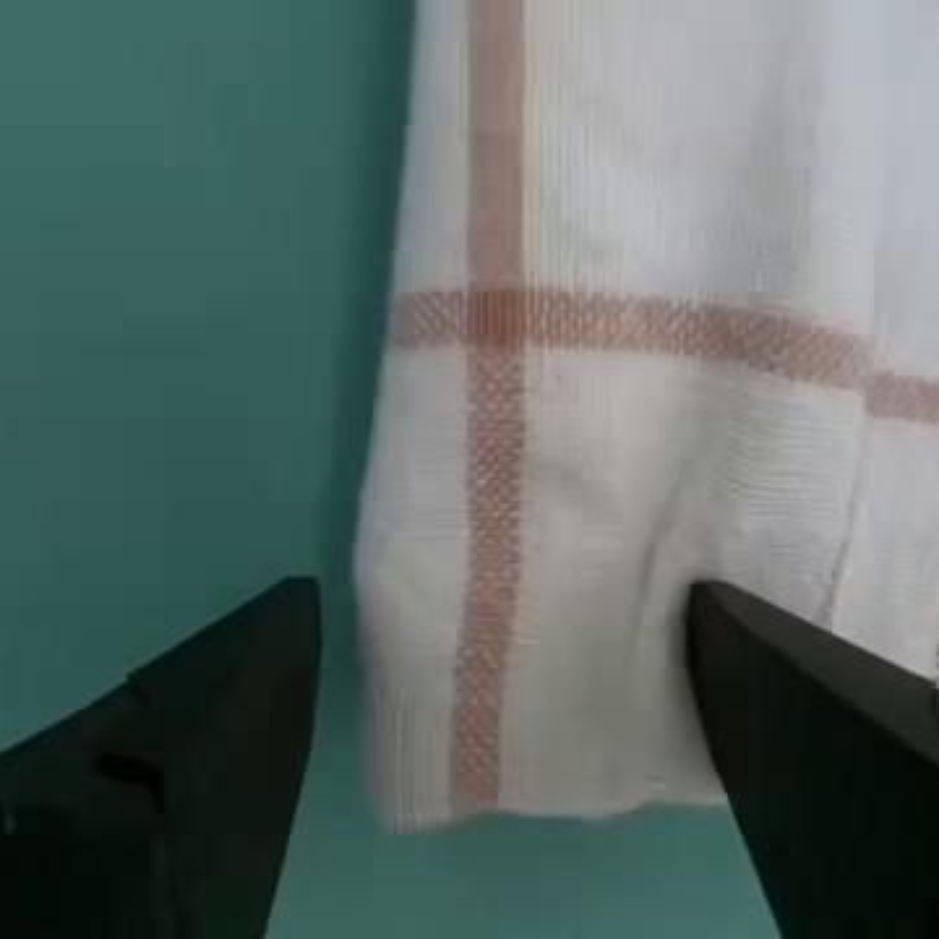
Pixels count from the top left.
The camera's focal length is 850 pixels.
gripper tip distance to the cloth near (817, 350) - 5.3 cm
